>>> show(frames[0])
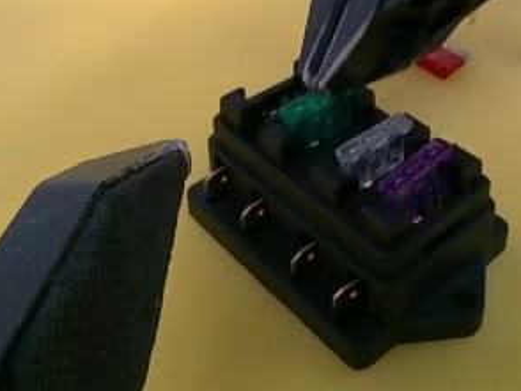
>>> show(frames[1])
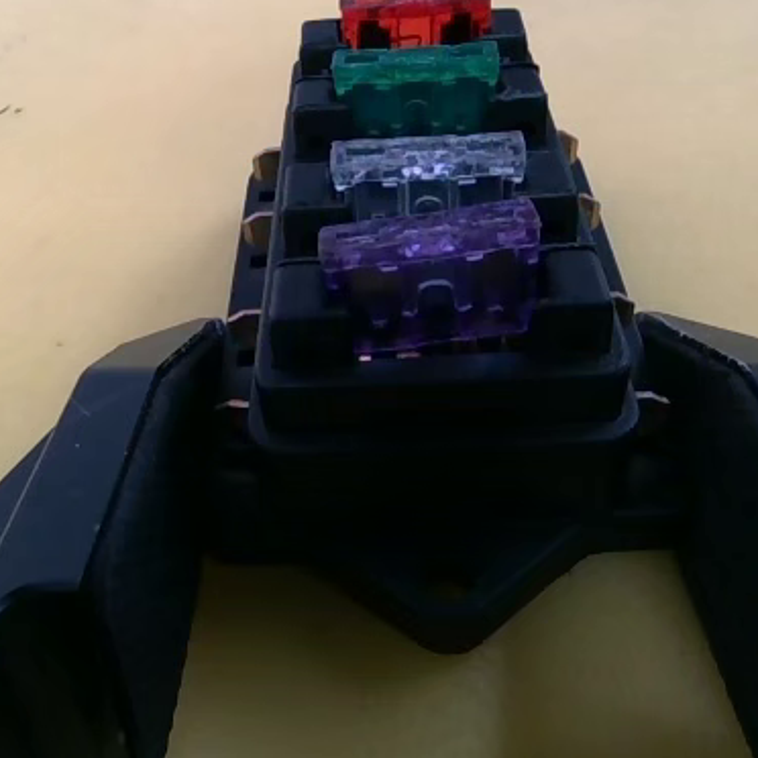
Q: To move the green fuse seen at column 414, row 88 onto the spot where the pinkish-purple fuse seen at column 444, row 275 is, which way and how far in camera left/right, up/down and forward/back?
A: right: 0.000 m, down: 0.024 m, back: 0.030 m
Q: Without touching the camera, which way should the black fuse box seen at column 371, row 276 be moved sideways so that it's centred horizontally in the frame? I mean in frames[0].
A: left
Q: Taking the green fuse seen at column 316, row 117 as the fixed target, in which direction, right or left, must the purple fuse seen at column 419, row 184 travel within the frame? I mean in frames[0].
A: left
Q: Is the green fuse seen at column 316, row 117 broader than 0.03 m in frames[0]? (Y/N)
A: N
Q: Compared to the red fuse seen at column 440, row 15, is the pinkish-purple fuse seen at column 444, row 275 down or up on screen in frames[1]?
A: down
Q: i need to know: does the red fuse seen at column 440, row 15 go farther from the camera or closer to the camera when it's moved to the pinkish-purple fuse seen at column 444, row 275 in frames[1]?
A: closer
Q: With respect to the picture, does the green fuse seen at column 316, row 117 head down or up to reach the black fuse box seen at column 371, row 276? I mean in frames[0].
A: down
